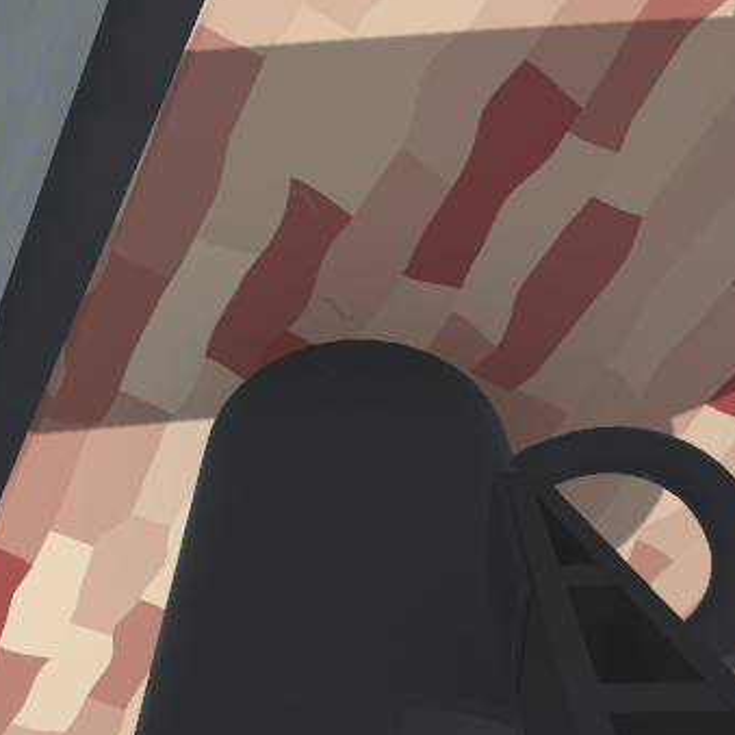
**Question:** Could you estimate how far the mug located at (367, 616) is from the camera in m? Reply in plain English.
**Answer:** Relative to the camera, the mug located at (367, 616) sits at a depth of 0.105 m.

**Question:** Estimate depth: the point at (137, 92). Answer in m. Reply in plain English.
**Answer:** The depth at the point at (137, 92) is 0.932 m.

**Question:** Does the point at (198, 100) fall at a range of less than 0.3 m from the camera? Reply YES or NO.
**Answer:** YES

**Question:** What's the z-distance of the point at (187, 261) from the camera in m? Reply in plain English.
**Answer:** The point at (187, 261) sits 0.171 m from the camera.

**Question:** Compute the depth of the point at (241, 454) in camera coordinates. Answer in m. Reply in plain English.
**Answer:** The distance from the camera to the point at (241, 454) is 0.153 m.

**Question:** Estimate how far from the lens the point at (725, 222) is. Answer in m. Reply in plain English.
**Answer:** Relative to the camera, the point at (725, 222) sits at a depth of 0.171 m.

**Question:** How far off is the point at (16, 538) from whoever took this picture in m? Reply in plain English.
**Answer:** The picture puts the point at (16, 538) at a depth of 0.203 m.

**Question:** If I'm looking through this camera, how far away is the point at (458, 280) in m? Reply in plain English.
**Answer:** Looking through the camera, the point at (458, 280) is about 0.175 m away.

